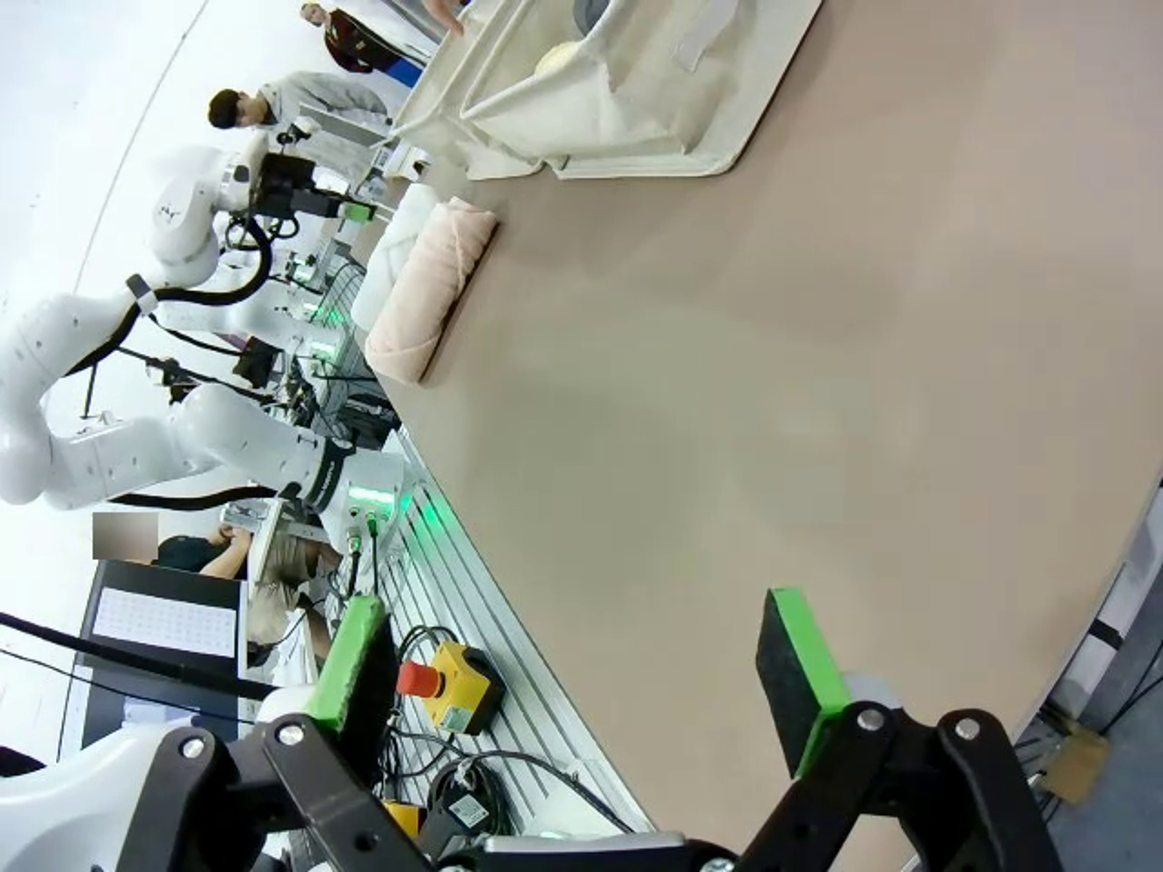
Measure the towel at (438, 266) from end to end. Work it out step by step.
Real size ≈ 21.3 cm
Edges: (385, 376), (468, 206)
Apparent size = √((468 − 385)² + (376 − 206)²) = 189 px
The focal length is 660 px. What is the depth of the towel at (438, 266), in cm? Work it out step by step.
Distance = focal length × real size ÷ apparent size = 660 × 21.3 ÷ 189 = 74.4 cm
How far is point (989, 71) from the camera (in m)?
0.25
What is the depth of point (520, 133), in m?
0.50
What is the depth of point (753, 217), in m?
0.37
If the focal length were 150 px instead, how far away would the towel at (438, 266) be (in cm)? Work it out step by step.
Distance = focal length × real size ÷ apparent size = 150 × 21.3 ÷ 189 = 16.9 cm
